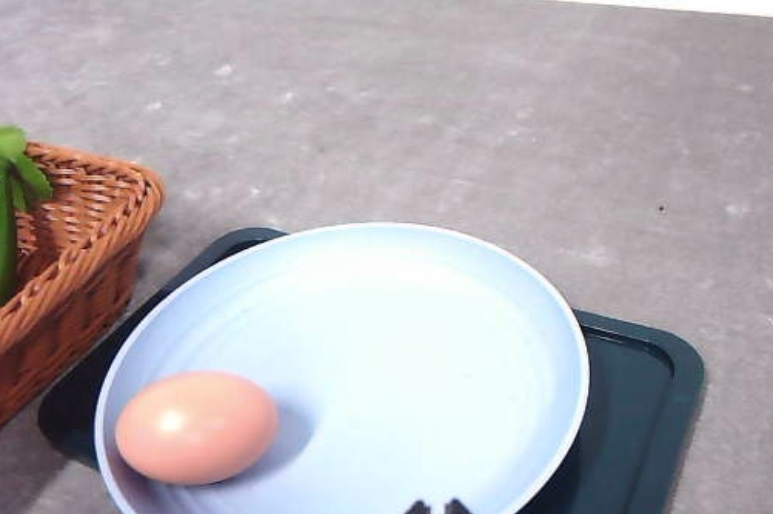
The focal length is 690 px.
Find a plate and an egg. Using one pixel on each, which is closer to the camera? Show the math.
Plate: at (419, 359), depth: about 31.6 cm
Egg: at (197, 425), depth: about 25.1 cm
Compare the depths: 25.1 < 31.6
Closer to the camera: egg
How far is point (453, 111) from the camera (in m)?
0.49
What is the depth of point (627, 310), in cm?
34.2
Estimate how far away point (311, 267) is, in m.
0.35
